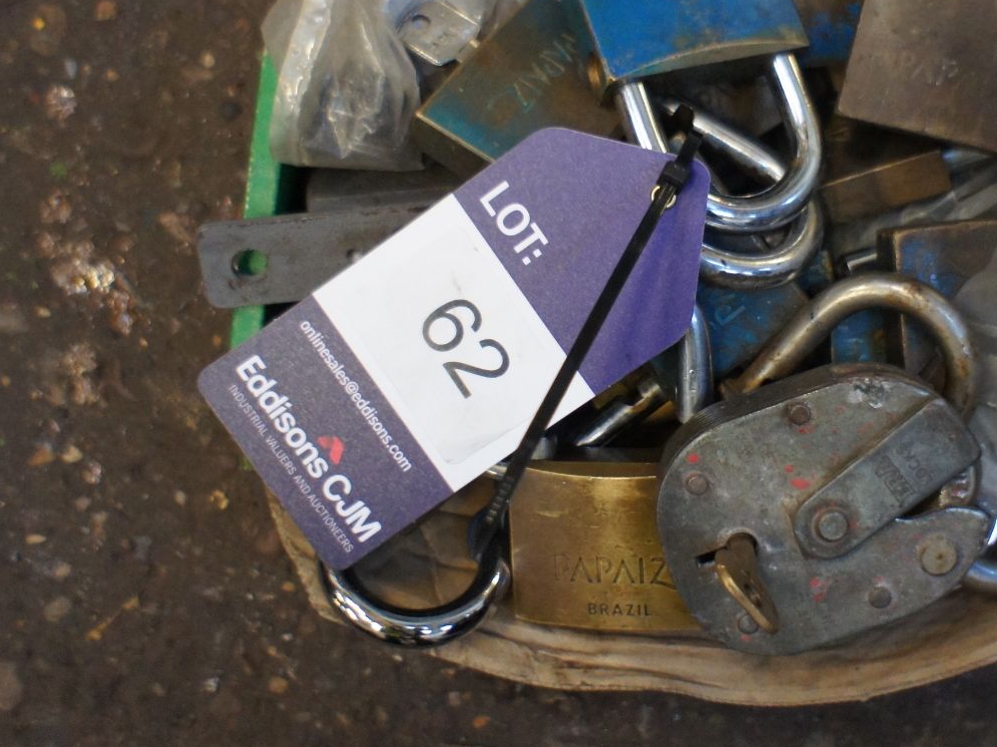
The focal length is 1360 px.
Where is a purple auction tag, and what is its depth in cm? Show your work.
Pixel: (457, 336)
Opposite edges: (261, 475), (699, 164)
Size in pixels = √((699 − 261)² + (475 − 164)²) = 537 px
True size ≈ 10.7 cm
Depth = focal length × true size / size in pixels = 1360 × 10.7 / 537 = 27.1 cm
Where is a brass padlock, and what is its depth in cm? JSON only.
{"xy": [950, 1], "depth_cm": 30.5}
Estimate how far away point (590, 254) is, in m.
0.27
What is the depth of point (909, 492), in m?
0.29
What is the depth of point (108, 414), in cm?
38.3
